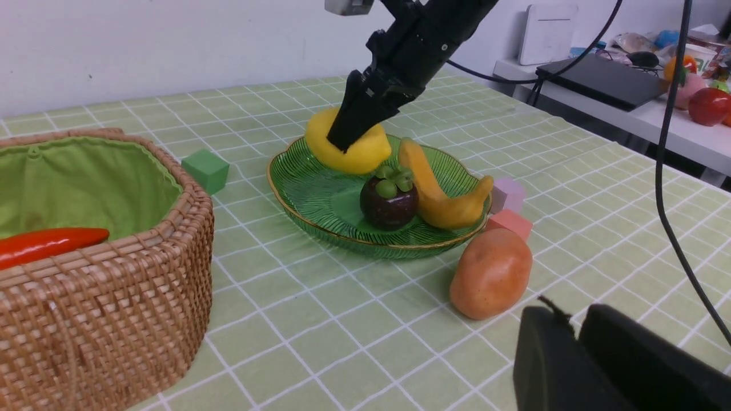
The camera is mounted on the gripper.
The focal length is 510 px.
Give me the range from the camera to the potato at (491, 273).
0.424 meters
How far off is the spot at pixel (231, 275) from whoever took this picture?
0.440 meters
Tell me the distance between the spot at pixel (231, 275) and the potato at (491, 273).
0.219 meters
